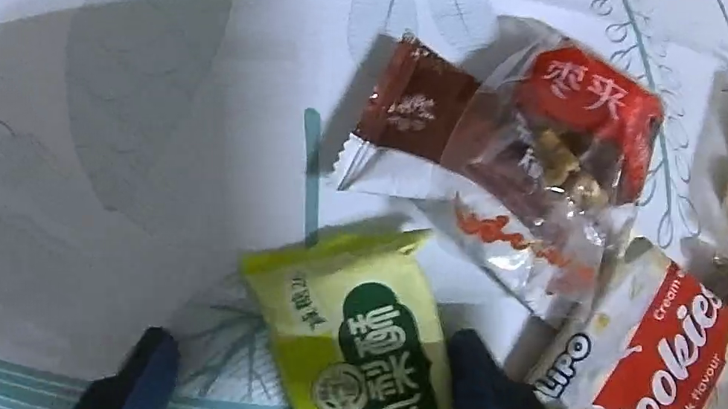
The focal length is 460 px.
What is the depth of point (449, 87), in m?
0.113
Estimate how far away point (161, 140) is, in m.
0.128
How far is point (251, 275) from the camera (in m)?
0.116
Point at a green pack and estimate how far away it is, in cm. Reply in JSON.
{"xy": [368, 370], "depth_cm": 10.1}
